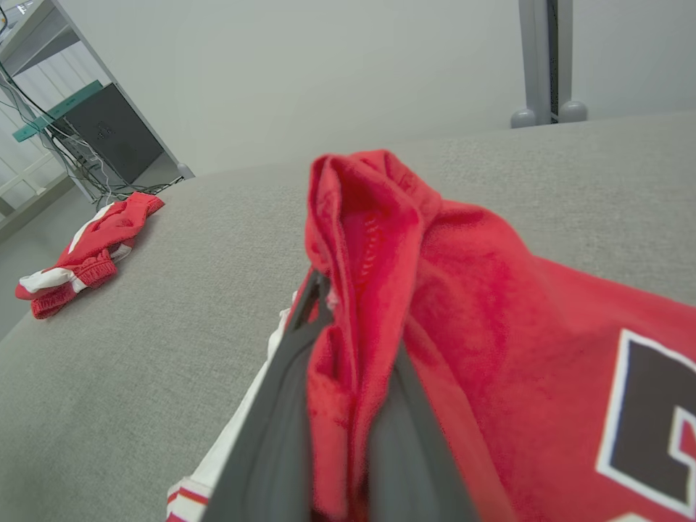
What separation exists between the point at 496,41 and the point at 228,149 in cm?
70.1

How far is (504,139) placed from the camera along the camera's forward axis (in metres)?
0.327

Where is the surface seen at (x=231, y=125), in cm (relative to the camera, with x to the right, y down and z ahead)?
(-29.2, -34.1, 87.9)

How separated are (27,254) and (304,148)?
214.7 centimetres

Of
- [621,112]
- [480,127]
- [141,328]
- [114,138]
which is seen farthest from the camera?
[114,138]

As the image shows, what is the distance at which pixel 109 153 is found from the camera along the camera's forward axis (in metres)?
1.873

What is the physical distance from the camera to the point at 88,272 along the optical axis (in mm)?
389

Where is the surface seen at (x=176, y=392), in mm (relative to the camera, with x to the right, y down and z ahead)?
(-123, 94, 252)

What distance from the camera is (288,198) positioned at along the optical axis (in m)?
0.392

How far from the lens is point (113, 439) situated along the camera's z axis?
250mm

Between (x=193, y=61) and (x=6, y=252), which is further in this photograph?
(x=6, y=252)

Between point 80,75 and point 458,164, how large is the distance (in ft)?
9.949

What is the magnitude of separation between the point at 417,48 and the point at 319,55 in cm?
18.6

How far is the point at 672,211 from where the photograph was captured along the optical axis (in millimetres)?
201

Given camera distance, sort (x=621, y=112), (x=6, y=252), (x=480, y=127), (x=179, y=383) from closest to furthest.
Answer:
(x=179, y=383) → (x=621, y=112) → (x=480, y=127) → (x=6, y=252)

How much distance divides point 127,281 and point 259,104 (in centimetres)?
54.6

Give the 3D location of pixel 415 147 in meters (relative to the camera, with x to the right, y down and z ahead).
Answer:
(0.072, -0.123, 0.381)

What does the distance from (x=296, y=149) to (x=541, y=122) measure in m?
0.523

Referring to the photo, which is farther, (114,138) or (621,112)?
(114,138)

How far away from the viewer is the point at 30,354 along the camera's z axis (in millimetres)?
384

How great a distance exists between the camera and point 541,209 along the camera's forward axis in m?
0.239

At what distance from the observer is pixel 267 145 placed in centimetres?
88.1

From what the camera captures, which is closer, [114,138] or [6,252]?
[114,138]
